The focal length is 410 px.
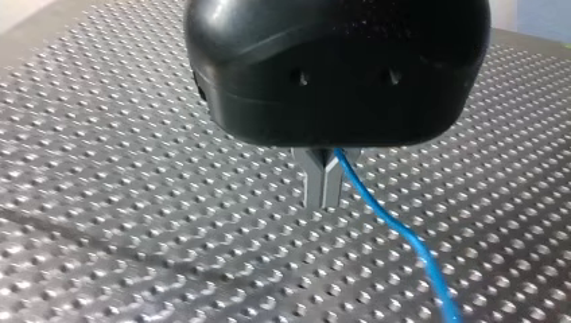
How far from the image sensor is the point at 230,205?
0.32 meters

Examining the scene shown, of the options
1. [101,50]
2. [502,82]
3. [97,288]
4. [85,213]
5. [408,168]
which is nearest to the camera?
[97,288]

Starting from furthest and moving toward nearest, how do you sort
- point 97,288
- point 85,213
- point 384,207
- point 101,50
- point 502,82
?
point 502,82 > point 101,50 > point 384,207 > point 85,213 > point 97,288

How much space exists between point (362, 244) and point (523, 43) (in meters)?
0.49

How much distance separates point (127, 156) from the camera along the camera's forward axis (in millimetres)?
344

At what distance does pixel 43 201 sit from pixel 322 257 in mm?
206

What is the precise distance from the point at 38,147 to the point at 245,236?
190 millimetres

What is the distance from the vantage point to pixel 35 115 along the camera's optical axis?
36.4 cm

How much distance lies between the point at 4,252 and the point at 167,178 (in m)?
0.12

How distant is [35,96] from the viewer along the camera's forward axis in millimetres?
383

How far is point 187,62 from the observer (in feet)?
1.50

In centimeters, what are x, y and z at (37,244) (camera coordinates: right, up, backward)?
(-16.9, -4.9, -27.5)

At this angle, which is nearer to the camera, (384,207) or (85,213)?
(85,213)

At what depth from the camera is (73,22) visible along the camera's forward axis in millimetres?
492

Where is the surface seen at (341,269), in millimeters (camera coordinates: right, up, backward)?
(37, -70, -288)

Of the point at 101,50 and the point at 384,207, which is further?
the point at 101,50

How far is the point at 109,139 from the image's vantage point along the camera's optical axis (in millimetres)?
354

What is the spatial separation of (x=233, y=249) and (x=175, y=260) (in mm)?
40

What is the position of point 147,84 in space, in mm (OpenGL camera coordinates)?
(-145, 89, -419)

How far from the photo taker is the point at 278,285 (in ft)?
0.90

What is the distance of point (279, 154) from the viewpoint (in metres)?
0.37

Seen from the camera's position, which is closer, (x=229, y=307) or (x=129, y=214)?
(x=229, y=307)

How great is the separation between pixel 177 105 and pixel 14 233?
179 millimetres
